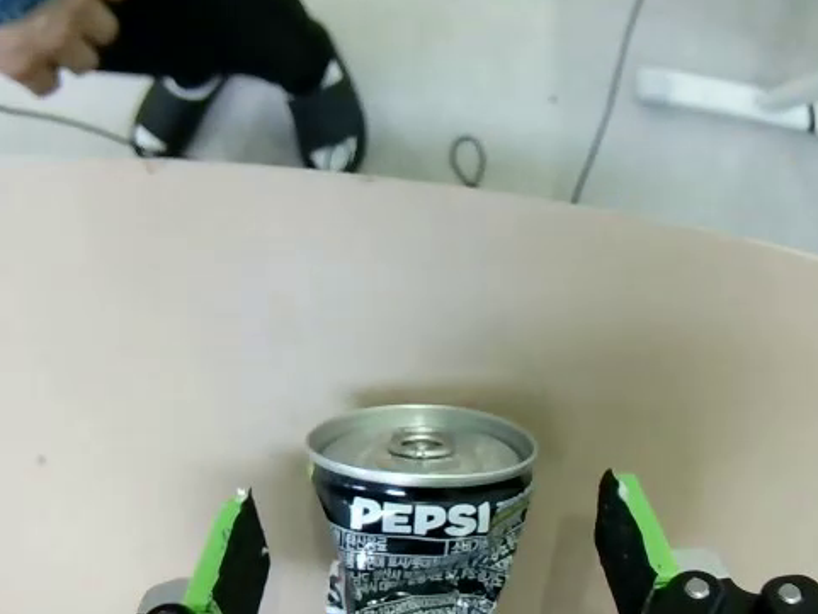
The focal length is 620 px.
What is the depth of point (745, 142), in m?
0.920
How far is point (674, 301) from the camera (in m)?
0.153
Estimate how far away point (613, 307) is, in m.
0.155
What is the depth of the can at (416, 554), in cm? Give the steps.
Actual size ≈ 4.0 cm
Endpoints: (332, 562), (515, 545)
Size in pixels = √((515 - 332)² + (562 - 545)²) = 184 px
Distance from the camera = focal length × actual size / size in pixels = 620 × 4.0 / 184 = 13.5 cm
